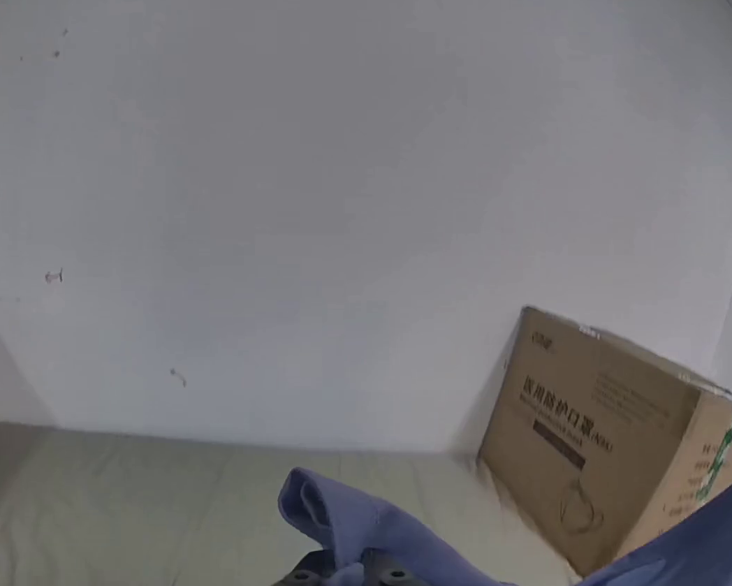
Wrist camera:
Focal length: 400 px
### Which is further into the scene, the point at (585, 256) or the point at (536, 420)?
Farther: the point at (585, 256)

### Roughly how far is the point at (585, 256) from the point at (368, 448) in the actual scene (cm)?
Looks like 90.0 centimetres.

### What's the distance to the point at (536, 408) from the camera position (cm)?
Roughly 99.7 centimetres.

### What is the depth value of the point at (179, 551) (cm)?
52.9 centimetres.

